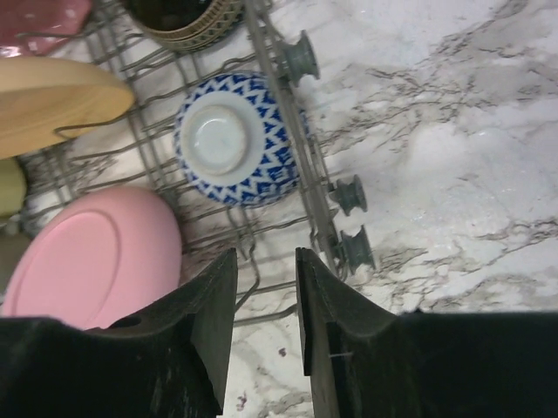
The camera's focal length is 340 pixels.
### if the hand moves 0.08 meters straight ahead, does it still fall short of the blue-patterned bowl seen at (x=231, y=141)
Yep.

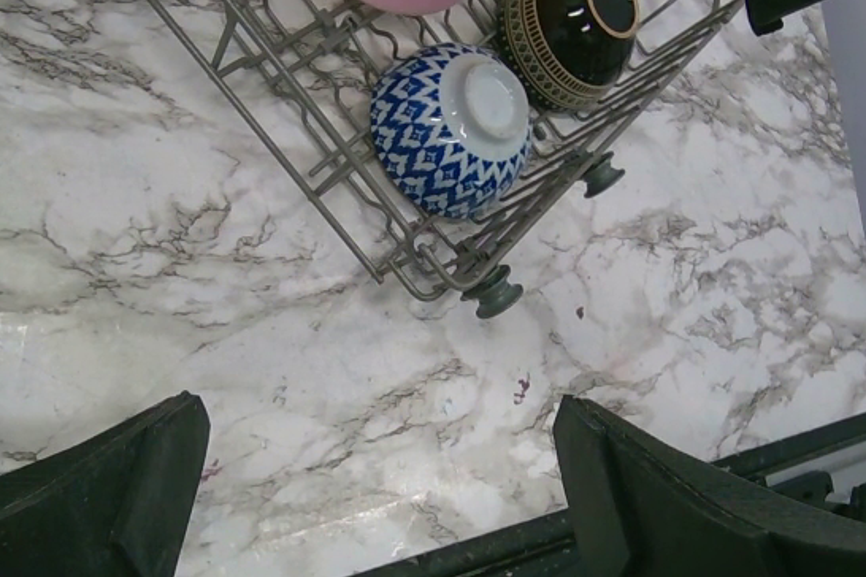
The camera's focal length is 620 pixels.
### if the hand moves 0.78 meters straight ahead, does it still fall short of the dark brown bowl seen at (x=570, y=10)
Nope.

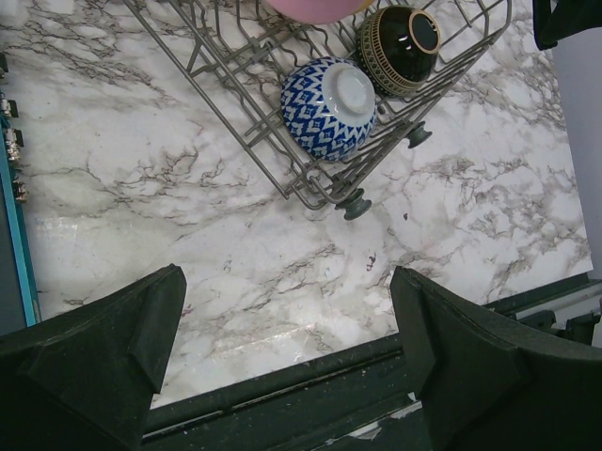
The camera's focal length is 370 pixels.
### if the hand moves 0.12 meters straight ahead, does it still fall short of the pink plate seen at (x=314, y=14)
Yep.

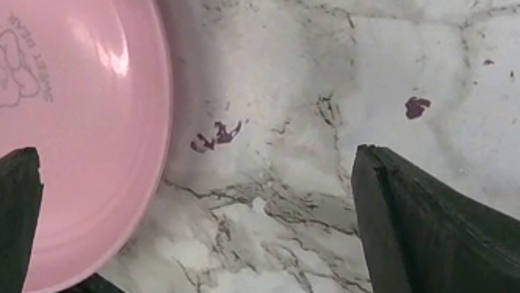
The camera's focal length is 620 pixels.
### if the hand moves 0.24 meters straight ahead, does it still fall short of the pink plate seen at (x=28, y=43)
Nope.

